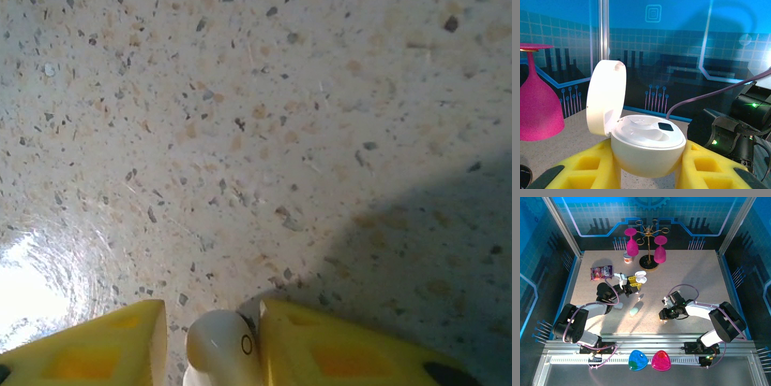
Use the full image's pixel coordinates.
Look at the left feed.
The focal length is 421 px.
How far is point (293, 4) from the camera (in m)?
0.075
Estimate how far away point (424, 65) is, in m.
0.065
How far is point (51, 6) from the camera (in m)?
0.114
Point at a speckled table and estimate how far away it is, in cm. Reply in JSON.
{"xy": [290, 96], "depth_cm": 7.9}
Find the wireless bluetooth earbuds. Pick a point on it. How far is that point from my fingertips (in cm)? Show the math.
Where the fingertips would meet: at (212, 320), depth ~ 9.3 cm
Wireless bluetooth earbuds: at (222, 362), depth ~ 8.7 cm
Ahead = object depth - fingertip depth = 8.7 - 9.3 = -0.6 cm
Right of the fingertips ~ 0.2 cm
Down from the fingertips ~ 0.6 cm
Straight-line distance = sqrt(ahead**2 + right**2 + down**2) = sqrt((-0.6)**2 + 0.2**2 + 0.6**2) = 0.9 cm
